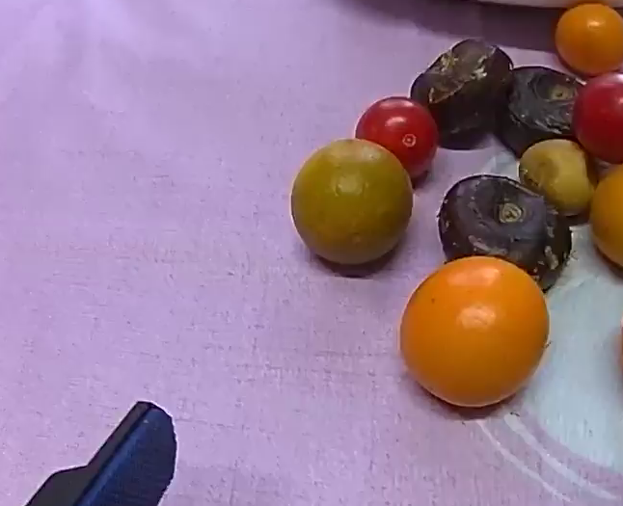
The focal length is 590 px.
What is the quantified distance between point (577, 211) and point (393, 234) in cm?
6.5

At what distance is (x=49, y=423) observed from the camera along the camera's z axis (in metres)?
0.163

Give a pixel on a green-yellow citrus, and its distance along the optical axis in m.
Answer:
(352, 203), 0.167 m

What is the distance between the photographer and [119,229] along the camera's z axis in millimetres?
209

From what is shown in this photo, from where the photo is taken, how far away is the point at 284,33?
0.283 metres

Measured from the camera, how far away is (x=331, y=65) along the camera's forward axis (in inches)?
10.24

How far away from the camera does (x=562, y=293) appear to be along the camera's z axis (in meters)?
0.172

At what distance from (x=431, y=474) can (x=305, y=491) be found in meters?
0.033

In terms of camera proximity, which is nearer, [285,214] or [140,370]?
[140,370]

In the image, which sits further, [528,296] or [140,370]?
[140,370]

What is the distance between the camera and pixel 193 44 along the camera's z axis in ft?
0.929

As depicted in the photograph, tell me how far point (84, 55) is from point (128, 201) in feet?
0.403

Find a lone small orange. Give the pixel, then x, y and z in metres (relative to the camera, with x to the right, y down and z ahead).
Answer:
(592, 39), at (0.119, -0.094, 0.224)

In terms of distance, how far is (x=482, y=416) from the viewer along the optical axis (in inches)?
5.94

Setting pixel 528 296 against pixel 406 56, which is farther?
pixel 406 56

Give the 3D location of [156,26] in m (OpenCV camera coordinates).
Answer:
(-0.088, -0.121, 0.300)

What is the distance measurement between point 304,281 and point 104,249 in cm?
7.5

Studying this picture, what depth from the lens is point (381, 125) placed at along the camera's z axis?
0.637ft

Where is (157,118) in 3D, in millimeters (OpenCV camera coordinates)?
(-68, -58, 248)
